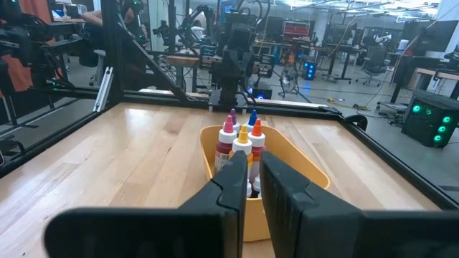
[request] Can you confirm the jaws are lined up with the white cap at 257,140 to within 5 cm?
[reply] No
[request] How far must I push the gripper forward so the fingertips line up with the white cap at 257,140 (centimetres)? Leave out the unit.
[reply] 21.5
